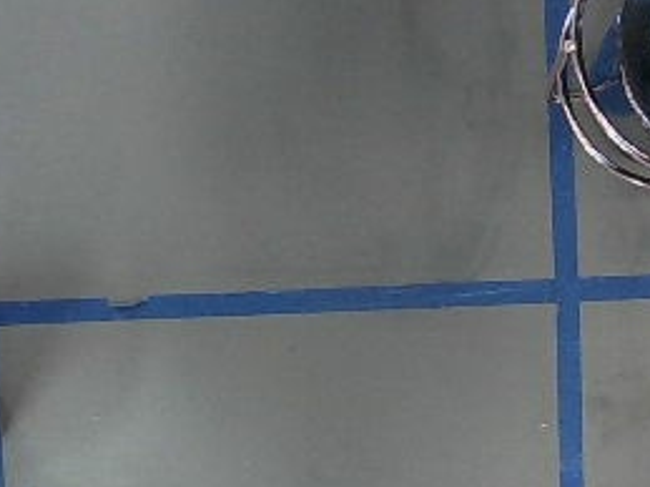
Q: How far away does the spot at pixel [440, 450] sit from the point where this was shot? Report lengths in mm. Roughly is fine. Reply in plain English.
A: Approximately 477 millimeters.
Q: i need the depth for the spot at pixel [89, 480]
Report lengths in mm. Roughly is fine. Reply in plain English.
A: Close to 498 millimeters.
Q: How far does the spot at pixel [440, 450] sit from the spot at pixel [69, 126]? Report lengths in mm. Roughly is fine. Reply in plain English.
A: Somewhere around 203 millimeters.
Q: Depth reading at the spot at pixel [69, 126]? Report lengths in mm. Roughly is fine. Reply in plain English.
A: Around 499 millimeters.
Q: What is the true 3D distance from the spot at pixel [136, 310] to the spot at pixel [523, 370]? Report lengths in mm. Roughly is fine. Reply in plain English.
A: Roughly 163 millimeters in a straight line.
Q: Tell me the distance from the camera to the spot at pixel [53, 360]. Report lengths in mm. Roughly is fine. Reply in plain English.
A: Close to 500 millimeters.
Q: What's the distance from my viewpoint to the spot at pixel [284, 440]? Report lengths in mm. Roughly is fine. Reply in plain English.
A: Maybe 487 millimeters.
